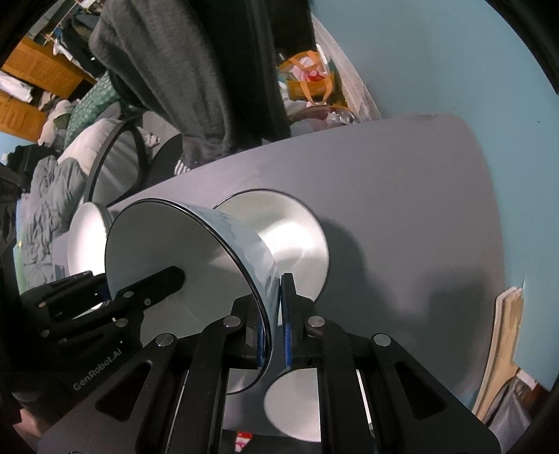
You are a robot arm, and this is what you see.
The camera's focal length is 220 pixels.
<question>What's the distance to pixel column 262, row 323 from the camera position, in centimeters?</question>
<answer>8.4 centimeters</answer>
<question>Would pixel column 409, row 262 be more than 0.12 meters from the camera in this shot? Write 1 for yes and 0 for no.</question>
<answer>1</answer>
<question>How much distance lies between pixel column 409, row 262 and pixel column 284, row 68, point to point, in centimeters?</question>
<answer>80.4 centimeters</answer>
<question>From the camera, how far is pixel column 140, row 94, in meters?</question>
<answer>0.323 meters</answer>
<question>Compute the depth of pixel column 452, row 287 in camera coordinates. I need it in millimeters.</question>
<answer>166 millimeters</answer>
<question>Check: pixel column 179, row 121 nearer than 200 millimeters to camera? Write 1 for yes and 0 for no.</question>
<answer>0</answer>
